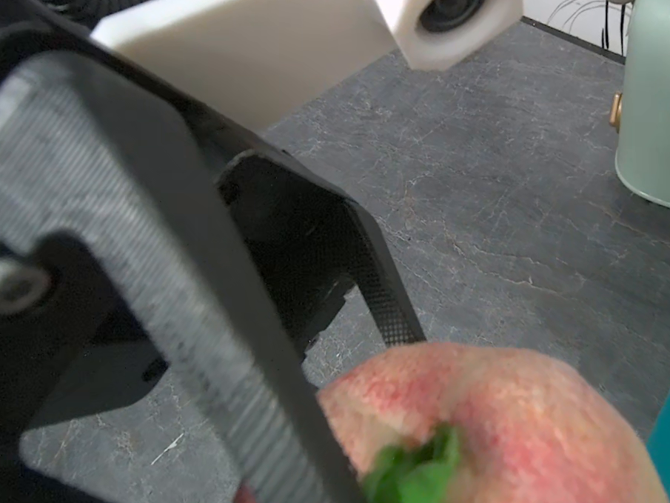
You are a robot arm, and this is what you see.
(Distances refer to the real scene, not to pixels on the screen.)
Give an estimate of the distance between the spot at pixel [304, 494] and the spot at pixel [554, 103].
51cm

Let me know the depth of the spot at pixel [625, 322].
32cm

How much is the distance from the spot at pixel [360, 498] to the spot at pixel [625, 322]?
32cm

For this photo, is the spot at pixel [360, 498] or the spot at pixel [493, 207] closer to the camera?
the spot at pixel [360, 498]

Does the spot at pixel [235, 431] appear closer to the camera than the spot at pixel [257, 35] in this picture?
yes

For this image, determine the depth of the spot at pixel [304, 494].
7cm

What's the spatial distance between the spot at pixel [235, 431] and the spot at pixel [493, 207]?
40cm

